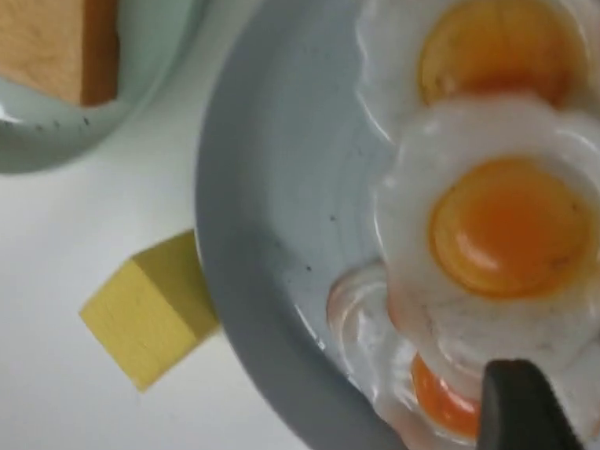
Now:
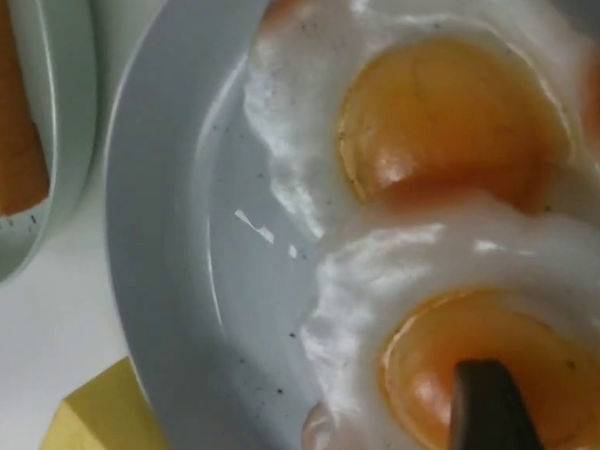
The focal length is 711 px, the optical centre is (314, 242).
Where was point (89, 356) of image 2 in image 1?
[105, 255]
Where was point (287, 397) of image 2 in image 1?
[314, 273]
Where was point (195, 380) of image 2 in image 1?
[236, 259]
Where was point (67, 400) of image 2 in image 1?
[134, 258]
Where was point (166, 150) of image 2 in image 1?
[264, 59]
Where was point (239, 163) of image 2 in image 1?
[321, 77]
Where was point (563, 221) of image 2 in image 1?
[579, 116]
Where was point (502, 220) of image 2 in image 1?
[542, 111]
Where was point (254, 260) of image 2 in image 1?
[313, 157]
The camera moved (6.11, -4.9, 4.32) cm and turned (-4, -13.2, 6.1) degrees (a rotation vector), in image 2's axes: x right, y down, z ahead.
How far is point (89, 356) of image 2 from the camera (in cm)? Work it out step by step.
Match in image 1: (105, 255)
Lens distortion: small
Corrected for the turn = (105, 255) rotated by (4, 13.2, -6.1) degrees = (274, 218)
Disparity in x = 274 - 89 = 185 px
Pixels from centre = 274 - 314 = -40 px
Depth = (focal length × move right - pixels from centre × move ahead) / disparity = (711 × 6.11 - (-40) × 4.32) / 185 = (4344.21 - (-172.8)) / 185 = 4517.01 / 185 = 24.4 cm
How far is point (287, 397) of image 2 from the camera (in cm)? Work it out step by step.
Match in image 1: (314, 273)
Lens distortion: small
Corrected for the turn = (314, 273) rotated by (4, 13.2, -6.1) degrees = (481, 214)
Disparity in x = 481 - 287 = 194 px
Pixels from centre = 481 - 314 = 167 px
Depth = (focal length × move right - pixels from centre × move ahead) / disparity = (711 × 6.11 - 167 × 4.32) / 194 = (4344.21 - 721.44) / 194 = 3622.77 / 194 = 18.7 cm
